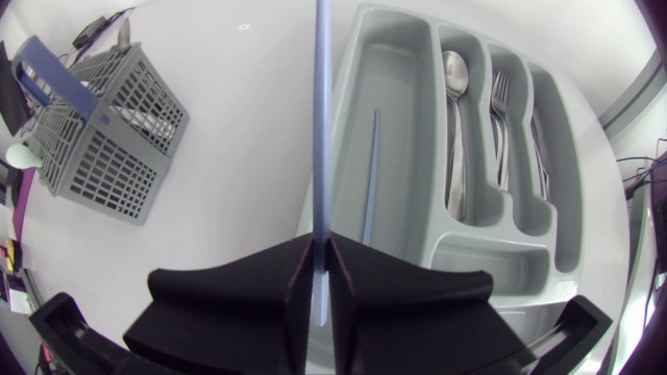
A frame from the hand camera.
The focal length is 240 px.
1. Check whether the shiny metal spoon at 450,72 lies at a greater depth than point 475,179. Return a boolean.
True
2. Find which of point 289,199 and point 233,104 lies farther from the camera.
Point 233,104.
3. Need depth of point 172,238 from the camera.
Roughly 19.3 cm.
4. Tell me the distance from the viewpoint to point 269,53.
Roughly 27.7 cm.
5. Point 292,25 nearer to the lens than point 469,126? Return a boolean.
False
